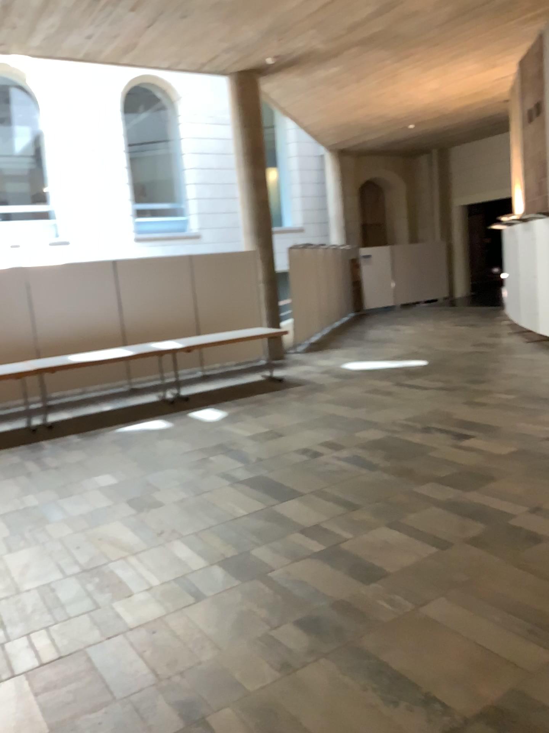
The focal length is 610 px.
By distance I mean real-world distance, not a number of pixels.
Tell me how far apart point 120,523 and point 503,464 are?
2.74 meters

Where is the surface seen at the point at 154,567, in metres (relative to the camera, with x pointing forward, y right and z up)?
(3.41, -0.66, -1.16)

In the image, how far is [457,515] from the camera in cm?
370

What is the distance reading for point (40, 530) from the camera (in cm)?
408

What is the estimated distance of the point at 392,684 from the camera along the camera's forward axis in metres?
2.28

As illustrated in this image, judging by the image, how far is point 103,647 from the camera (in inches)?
107

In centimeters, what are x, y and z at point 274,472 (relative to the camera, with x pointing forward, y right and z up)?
(484, 1, -90)

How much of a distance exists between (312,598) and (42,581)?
152 centimetres

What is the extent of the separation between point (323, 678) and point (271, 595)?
2.17ft

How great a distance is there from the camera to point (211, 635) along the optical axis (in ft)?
8.85

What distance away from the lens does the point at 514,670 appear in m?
2.30

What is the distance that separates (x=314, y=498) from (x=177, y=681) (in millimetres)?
1928

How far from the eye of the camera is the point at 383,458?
16.1ft

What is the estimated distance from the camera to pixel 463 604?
2760 mm

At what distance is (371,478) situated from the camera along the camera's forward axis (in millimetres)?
4484

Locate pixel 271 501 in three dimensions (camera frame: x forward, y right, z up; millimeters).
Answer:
(4238, -11, -982)
